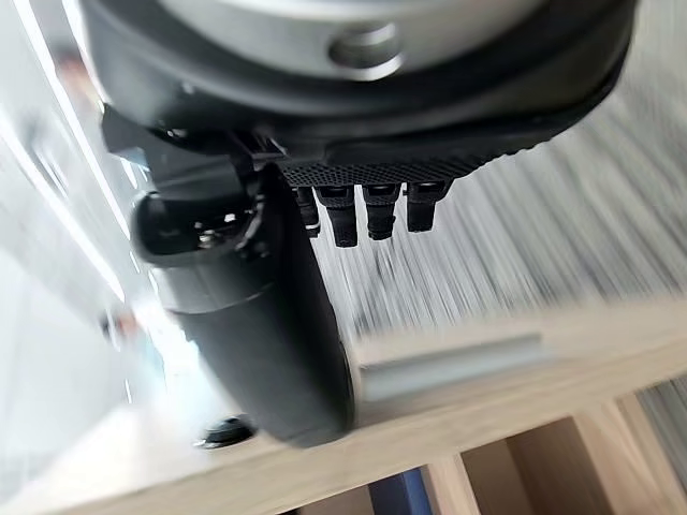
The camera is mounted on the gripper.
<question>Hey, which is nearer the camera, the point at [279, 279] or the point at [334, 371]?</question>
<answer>the point at [279, 279]</answer>
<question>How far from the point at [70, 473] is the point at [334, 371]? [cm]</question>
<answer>15.4 centimetres</answer>
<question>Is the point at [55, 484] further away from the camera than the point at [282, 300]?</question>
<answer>yes</answer>
